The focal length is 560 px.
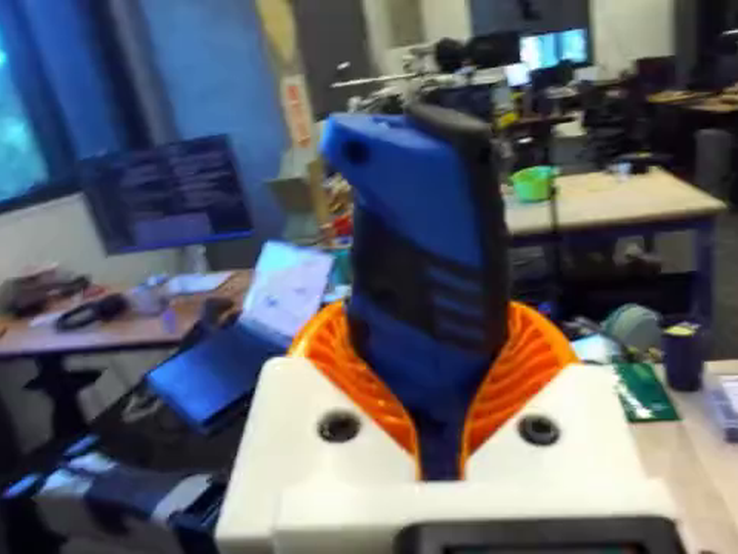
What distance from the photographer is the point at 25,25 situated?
269.0 cm

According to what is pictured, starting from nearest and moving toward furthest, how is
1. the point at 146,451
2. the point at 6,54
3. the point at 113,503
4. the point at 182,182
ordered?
the point at 113,503 < the point at 146,451 < the point at 182,182 < the point at 6,54

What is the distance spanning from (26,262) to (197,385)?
172.8 cm

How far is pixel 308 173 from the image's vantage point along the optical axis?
2446mm

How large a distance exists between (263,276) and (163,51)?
6.623 feet

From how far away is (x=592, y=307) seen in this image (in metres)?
2.209

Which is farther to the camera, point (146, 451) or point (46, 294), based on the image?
point (46, 294)

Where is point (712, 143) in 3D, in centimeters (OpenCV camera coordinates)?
(289.4, -112.4, 447.0)

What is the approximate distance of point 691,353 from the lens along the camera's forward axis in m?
0.807

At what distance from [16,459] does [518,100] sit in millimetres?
4723

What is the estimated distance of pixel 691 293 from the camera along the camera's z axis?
6.931 feet

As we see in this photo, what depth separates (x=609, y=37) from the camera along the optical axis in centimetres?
538.3

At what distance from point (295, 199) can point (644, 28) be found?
4646 millimetres

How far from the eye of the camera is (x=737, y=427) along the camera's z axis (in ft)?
2.303

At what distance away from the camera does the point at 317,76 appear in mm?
5164

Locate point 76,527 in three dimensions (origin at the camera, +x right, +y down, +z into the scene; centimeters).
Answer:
(-27.6, 23.7, 56.4)

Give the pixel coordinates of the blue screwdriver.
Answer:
(423, 263)

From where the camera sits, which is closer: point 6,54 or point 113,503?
point 113,503
